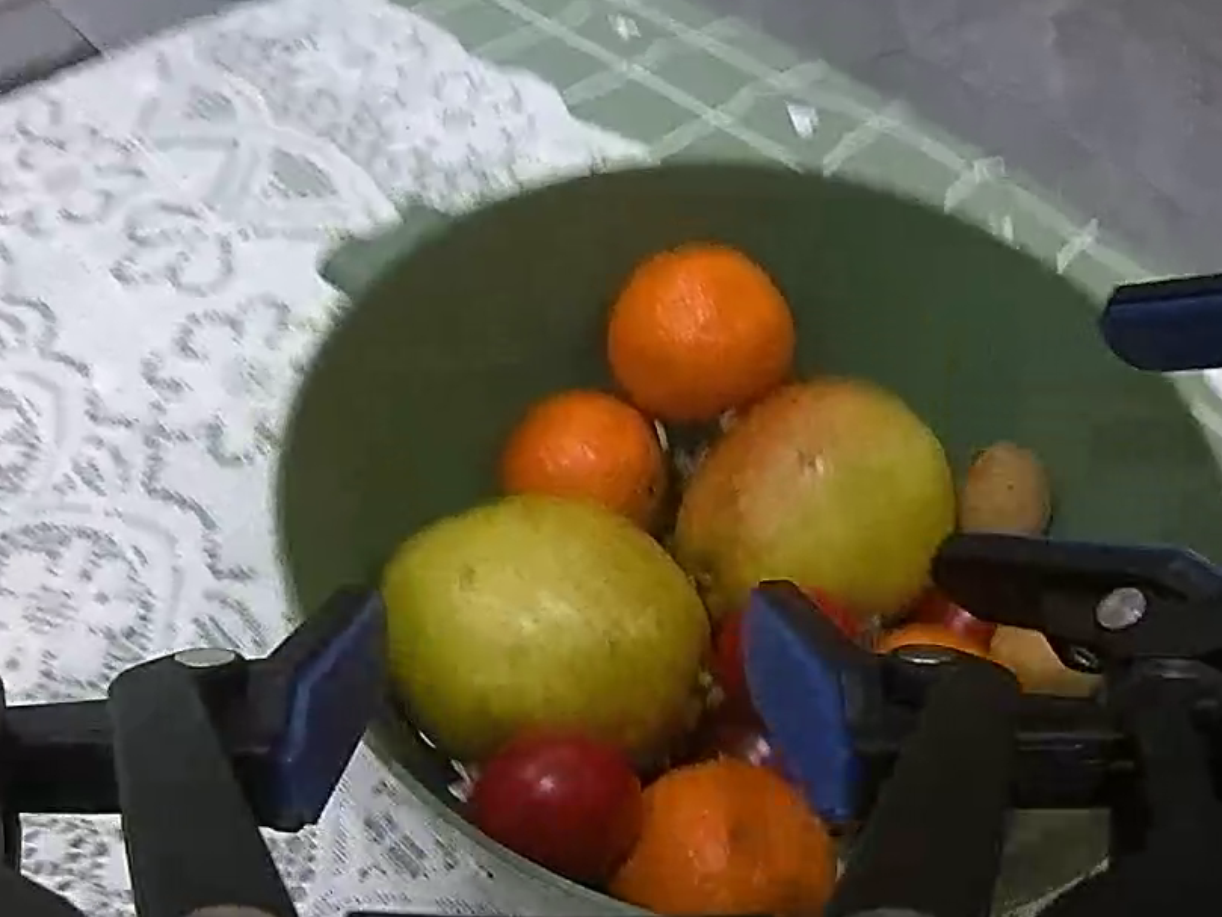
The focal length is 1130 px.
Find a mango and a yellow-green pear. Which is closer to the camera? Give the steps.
Mango: pixel (816, 494), depth ≈ 24.1 cm
Yellow-green pear: pixel (544, 627), depth ≈ 20.7 cm
Comparison: 20.7 < 24.1
Answer: yellow-green pear
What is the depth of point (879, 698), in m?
0.102
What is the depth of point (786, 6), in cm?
144.5
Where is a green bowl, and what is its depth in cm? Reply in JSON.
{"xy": [1043, 328], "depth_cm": 26.4}
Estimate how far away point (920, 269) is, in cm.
28.2
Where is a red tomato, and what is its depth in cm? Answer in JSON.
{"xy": [555, 801], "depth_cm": 17.6}
